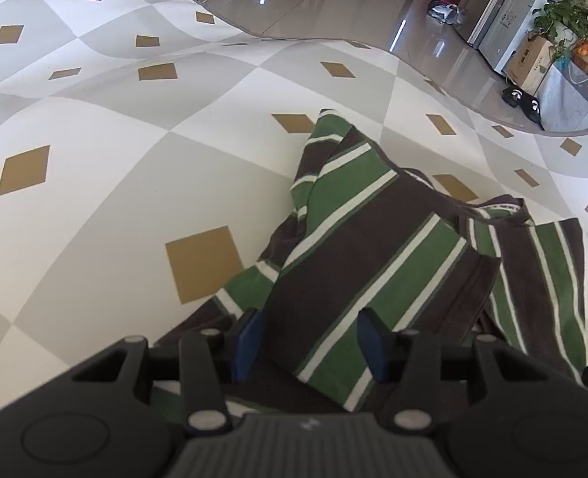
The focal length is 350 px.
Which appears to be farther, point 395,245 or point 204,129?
point 204,129

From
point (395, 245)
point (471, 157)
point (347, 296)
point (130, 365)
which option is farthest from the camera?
point (471, 157)

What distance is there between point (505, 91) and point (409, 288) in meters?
1.92

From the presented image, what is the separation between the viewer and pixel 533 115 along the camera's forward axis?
1484 millimetres

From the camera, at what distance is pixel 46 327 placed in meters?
0.15

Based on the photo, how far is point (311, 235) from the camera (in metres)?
0.21

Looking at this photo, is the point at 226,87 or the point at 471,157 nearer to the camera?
the point at 226,87

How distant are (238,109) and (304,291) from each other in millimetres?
212

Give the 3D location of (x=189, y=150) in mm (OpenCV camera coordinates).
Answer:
(-82, -69, 258)

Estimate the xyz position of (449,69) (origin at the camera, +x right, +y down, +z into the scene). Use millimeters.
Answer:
(888, -983, 1697)

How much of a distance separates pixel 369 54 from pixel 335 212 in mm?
474

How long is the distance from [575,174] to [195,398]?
74.9 cm

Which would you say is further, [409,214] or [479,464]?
[409,214]

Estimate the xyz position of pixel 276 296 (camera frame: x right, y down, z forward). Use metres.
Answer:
(-0.010, 0.031, 0.186)

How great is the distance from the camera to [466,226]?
10.54 inches

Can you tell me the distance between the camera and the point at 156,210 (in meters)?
0.22

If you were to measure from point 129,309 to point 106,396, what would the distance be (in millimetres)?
125

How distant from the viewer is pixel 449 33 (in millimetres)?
2379

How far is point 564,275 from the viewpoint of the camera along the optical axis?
242 mm

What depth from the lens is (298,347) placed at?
0.18m

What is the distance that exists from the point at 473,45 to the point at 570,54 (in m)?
1.07

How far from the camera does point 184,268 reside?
20.1cm

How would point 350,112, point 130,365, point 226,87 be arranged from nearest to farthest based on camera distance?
point 130,365, point 226,87, point 350,112
